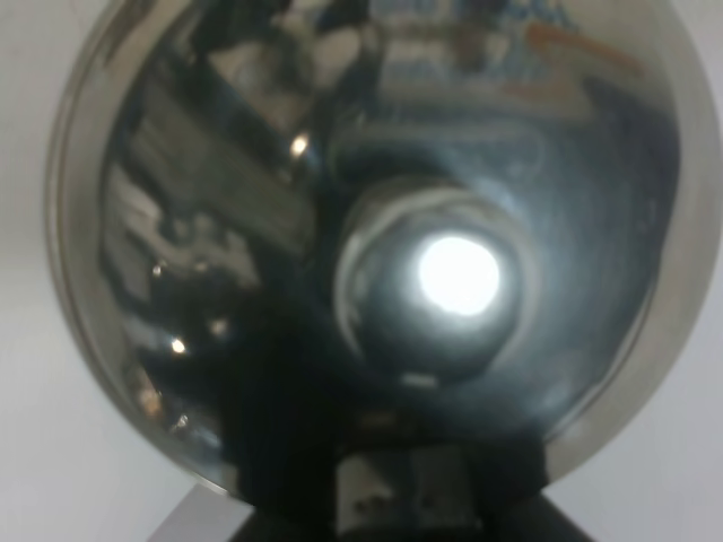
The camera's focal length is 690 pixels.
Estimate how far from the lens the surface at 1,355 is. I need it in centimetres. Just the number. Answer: 23.7
